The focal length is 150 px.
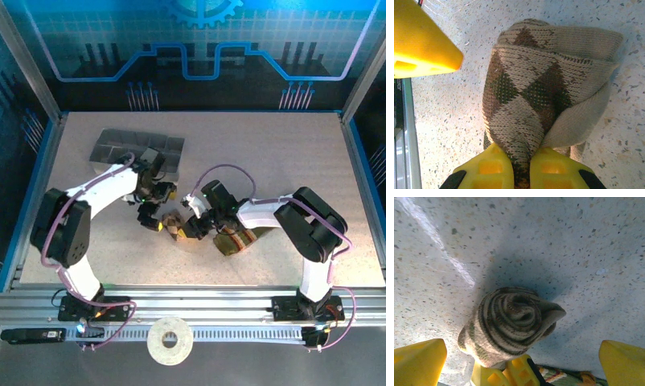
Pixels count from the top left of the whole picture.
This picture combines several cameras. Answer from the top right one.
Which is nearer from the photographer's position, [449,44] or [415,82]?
[449,44]

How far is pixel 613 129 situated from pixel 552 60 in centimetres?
5.3

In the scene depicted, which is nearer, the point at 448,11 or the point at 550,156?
the point at 550,156

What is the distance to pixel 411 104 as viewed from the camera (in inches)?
9.75

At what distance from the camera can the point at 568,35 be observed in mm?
83

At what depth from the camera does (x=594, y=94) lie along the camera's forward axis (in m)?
0.09

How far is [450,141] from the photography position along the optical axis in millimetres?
170

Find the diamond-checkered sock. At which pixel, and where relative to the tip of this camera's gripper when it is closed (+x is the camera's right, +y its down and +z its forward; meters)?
[543,90], offset (0.010, -0.038, -0.015)

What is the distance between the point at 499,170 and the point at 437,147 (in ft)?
0.48

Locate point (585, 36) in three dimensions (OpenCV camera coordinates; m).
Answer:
(0.036, -0.033, 0.085)

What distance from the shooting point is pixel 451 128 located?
174 millimetres

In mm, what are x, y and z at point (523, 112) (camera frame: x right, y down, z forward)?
(2, 8, 77)

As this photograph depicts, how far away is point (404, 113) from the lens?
25.6cm

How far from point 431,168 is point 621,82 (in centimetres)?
21.1

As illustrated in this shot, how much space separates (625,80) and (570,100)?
0.120ft

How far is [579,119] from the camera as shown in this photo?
0.08 metres

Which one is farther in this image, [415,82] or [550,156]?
[415,82]

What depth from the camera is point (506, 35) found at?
0.08 m
